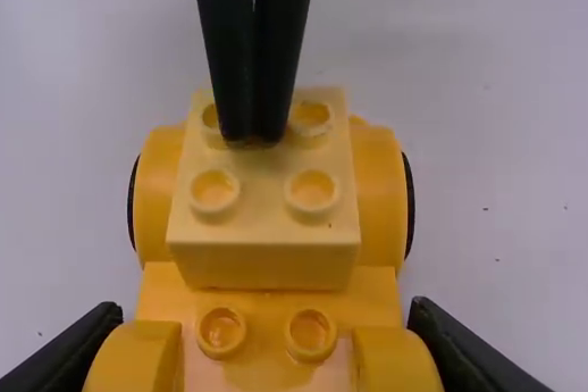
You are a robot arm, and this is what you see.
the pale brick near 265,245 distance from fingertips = 3.2 centimeters
